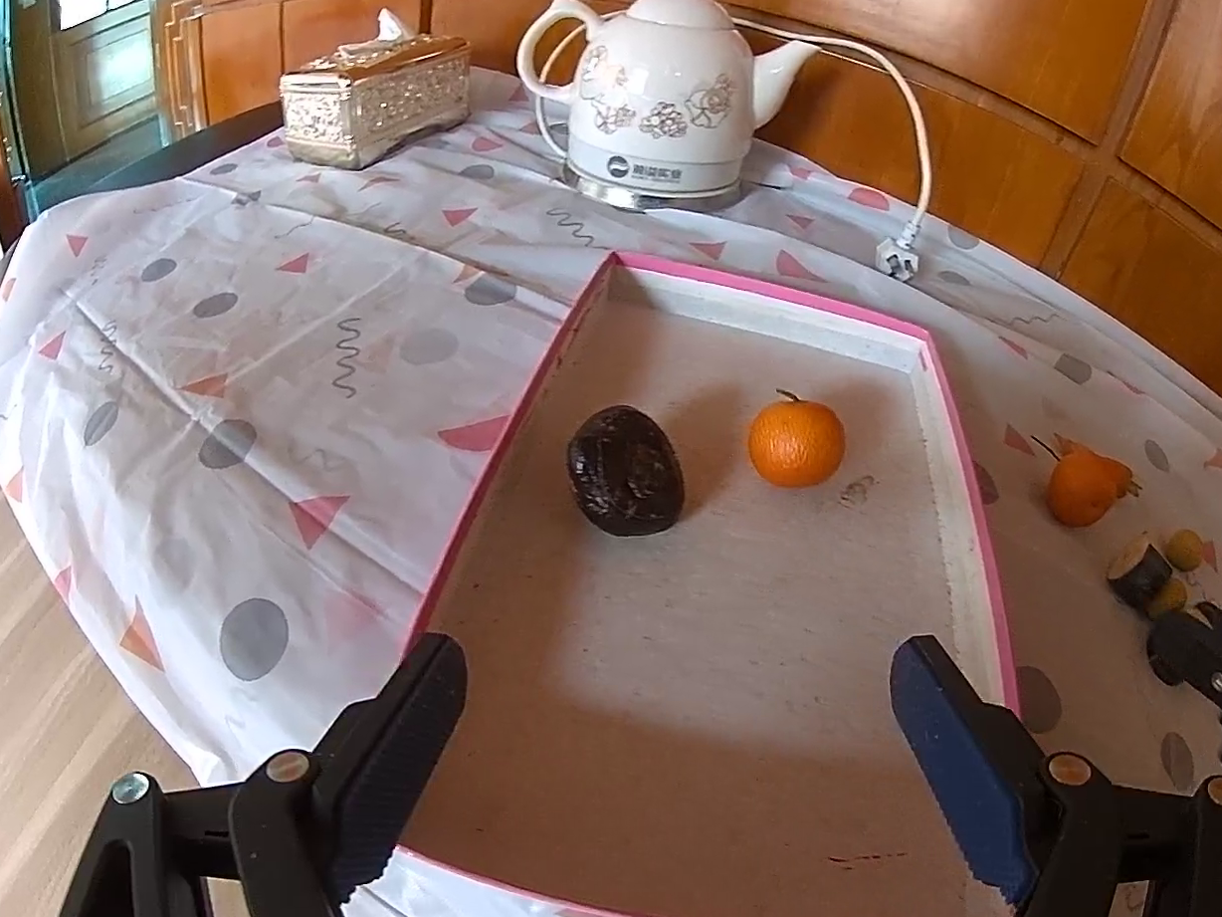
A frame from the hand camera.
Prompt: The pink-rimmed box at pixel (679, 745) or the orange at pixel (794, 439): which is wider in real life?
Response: pink-rimmed box

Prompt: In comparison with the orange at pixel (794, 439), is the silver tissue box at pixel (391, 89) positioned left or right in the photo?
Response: left

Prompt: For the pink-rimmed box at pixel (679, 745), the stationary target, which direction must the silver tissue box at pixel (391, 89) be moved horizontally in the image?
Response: right

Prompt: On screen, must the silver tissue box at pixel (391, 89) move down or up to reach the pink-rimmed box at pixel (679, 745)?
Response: down

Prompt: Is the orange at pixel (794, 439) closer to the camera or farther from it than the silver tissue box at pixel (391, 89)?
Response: closer

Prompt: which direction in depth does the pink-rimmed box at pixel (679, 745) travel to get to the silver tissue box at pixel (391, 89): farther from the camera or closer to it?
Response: farther

